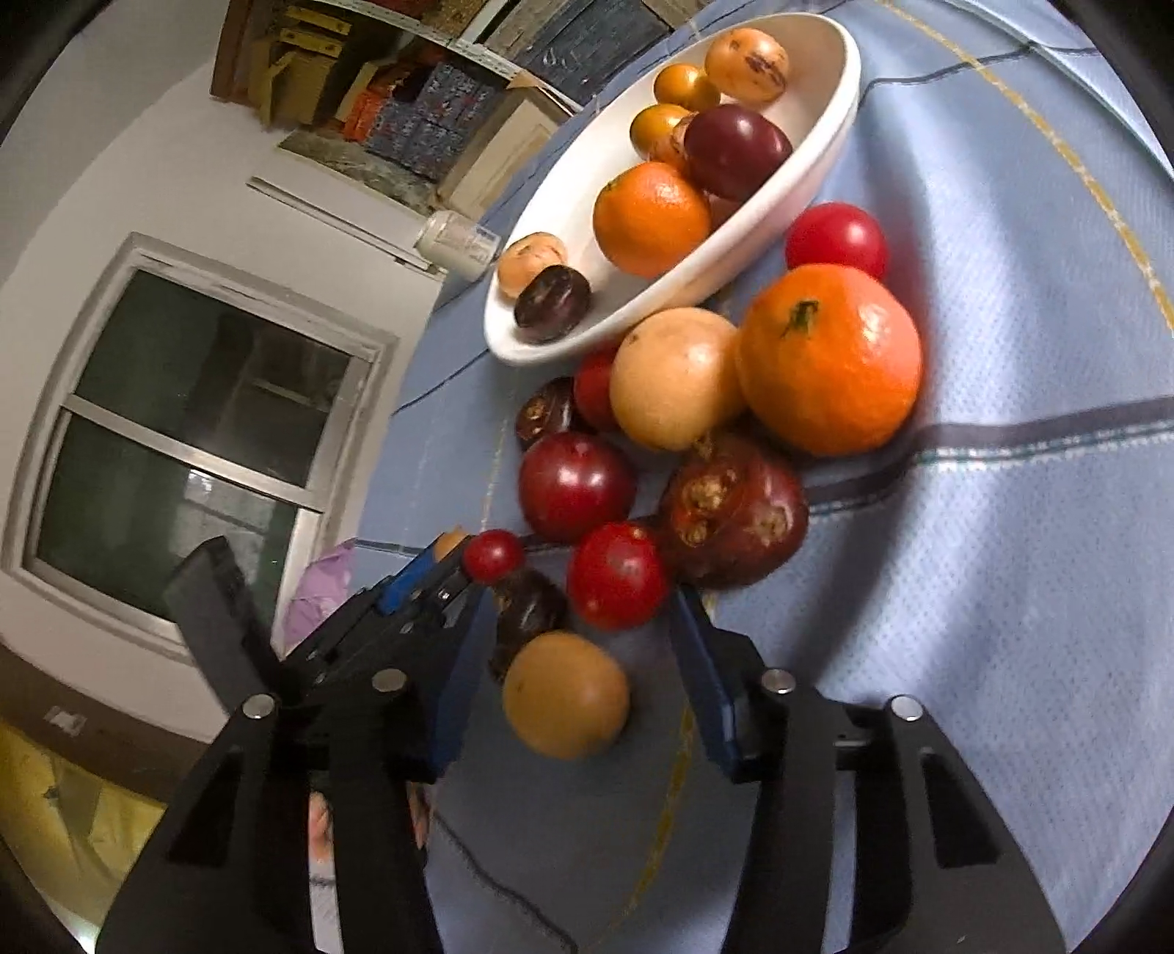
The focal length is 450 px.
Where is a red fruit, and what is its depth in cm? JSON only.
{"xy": [617, 581], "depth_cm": 12.1}
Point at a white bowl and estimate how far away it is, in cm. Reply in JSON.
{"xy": [727, 249], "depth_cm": 11.0}
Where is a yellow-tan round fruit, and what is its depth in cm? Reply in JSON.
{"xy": [564, 693], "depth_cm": 11.9}
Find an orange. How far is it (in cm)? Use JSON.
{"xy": [825, 352], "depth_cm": 7.7}
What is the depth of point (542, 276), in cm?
21.4
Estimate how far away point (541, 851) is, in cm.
13.3
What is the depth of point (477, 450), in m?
0.297
